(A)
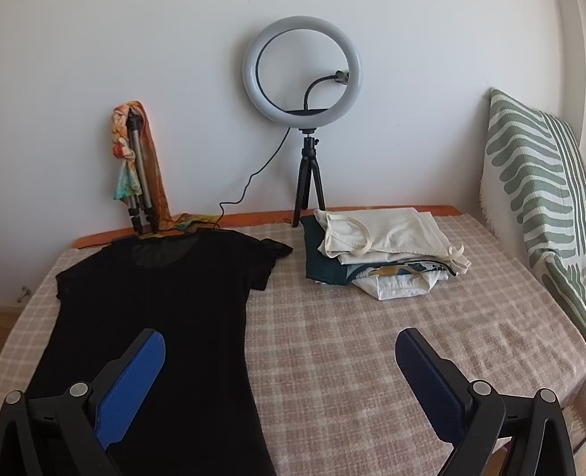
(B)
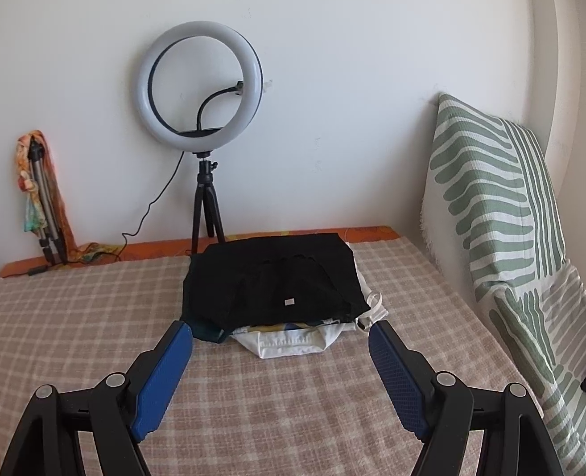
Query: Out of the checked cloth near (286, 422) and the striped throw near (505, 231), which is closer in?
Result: The checked cloth.
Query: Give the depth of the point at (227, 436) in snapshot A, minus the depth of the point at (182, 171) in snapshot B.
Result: -30.1 cm.
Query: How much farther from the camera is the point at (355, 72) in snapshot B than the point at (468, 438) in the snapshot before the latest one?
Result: 46.9 cm.
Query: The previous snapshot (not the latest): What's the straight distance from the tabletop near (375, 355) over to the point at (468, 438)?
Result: 31.9 cm.
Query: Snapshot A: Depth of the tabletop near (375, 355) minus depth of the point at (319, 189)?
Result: -26.9 cm.
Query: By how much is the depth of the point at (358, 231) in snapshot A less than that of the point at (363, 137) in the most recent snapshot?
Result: 11.0 cm.
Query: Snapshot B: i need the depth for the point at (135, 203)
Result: 54.0 cm.
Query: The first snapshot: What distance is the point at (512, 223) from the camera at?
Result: 58.0 cm.
